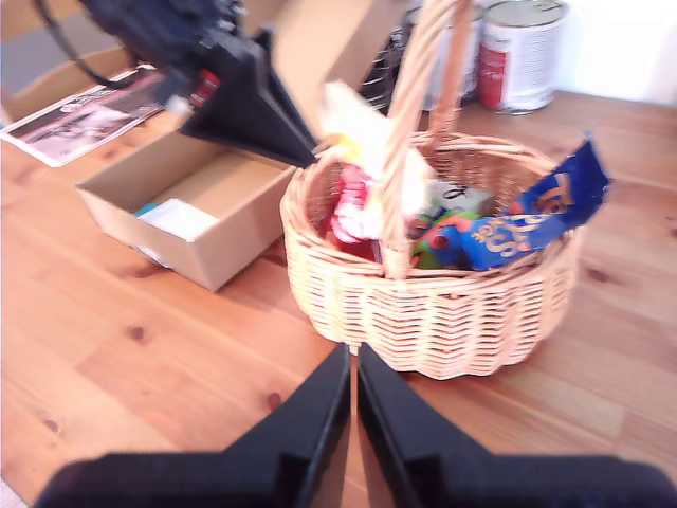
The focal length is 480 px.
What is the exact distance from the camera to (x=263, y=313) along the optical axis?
0.448 metres

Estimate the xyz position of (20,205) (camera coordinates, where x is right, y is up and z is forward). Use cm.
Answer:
(-43.6, 6.8, 64.5)

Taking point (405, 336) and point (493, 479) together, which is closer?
point (493, 479)

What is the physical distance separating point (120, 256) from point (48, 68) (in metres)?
0.555

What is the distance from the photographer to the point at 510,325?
0.300m

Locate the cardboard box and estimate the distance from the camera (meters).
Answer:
[212, 191], 0.603 meters

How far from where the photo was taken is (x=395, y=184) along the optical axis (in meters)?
0.247

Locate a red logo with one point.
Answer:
(360,180)

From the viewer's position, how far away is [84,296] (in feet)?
1.624

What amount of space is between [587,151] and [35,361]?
478 mm

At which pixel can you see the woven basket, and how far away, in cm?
(444, 307), 28.7 cm

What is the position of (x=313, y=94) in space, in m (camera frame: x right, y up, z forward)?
(-0.036, 0.182, 0.540)

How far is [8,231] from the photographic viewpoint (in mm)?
602

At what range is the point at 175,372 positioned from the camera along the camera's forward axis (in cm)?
41.1

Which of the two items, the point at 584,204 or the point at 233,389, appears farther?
the point at 233,389

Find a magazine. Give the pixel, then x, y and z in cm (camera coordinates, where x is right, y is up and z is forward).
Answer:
(73, 110), at (-48.3, 26.0, 85.5)

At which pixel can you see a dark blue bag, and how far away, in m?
[541,206], 0.307 m

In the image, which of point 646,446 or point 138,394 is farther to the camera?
point 138,394

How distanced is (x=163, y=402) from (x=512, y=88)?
0.558 metres

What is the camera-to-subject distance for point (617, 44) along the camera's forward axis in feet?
2.026

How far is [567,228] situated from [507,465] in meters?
0.249

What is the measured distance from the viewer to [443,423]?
0.088 metres
